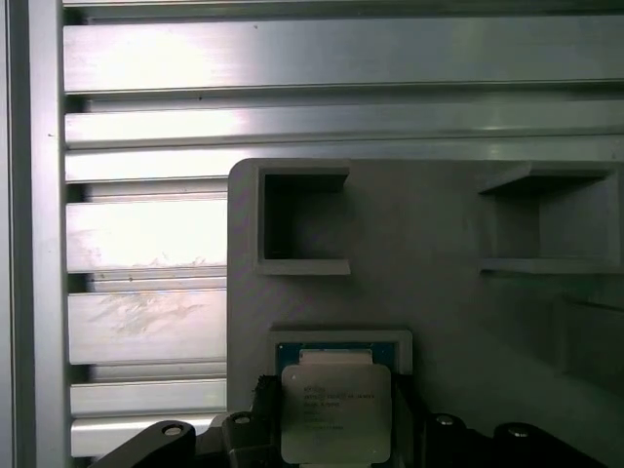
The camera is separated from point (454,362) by 16.5 centimeters.
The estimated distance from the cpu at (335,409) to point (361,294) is 4.7 centimeters.
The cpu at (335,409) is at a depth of 14.7 centimeters.
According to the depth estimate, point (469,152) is 17.4 centimeters from the camera.
